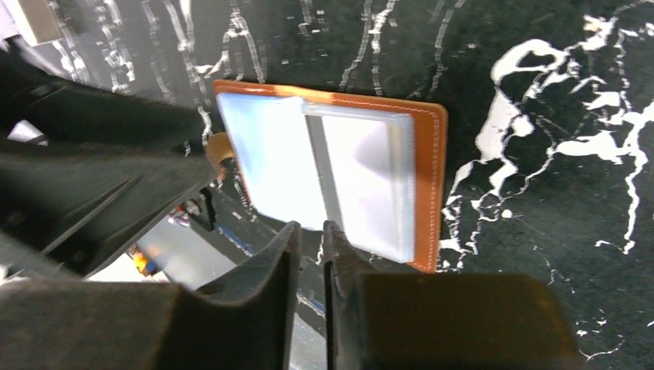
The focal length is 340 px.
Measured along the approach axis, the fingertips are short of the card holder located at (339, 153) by 0.049 m.
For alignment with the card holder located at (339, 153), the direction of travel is right.
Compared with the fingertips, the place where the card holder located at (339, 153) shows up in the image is higher.
